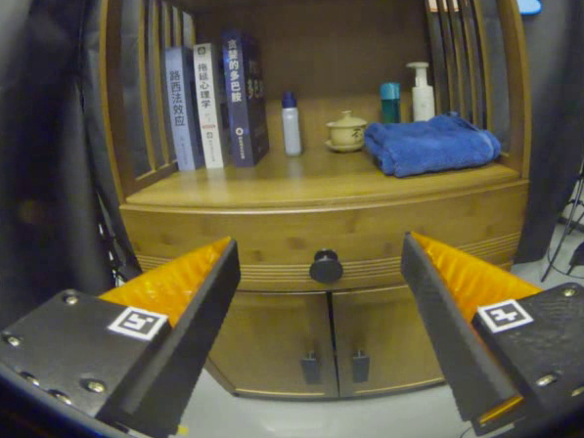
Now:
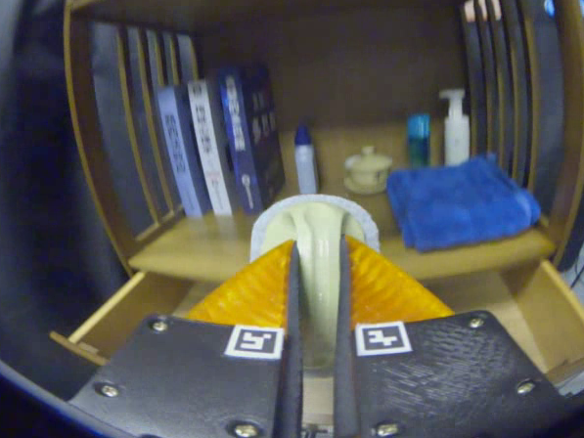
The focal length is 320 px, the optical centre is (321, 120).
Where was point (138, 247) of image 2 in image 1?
[136, 188]
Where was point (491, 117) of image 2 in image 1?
[452, 88]
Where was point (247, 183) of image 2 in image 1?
[241, 134]
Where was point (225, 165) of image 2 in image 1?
[221, 118]
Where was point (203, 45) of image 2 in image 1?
[202, 22]
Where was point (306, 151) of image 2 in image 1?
[292, 111]
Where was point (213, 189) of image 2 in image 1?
[208, 141]
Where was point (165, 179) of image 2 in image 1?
[164, 130]
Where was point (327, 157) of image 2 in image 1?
[308, 124]
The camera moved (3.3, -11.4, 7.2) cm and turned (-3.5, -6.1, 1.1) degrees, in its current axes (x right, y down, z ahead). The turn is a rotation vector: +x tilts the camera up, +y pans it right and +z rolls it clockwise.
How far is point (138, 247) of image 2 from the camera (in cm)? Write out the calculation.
Same point in image 1: (136, 188)
Lens distortion: too large to triangulate
Depth by eye ~ 35.6 cm
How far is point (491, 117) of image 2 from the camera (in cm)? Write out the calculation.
Same point in image 1: (452, 88)
Lens distortion: too large to triangulate
Depth by eye ~ 47.6 cm
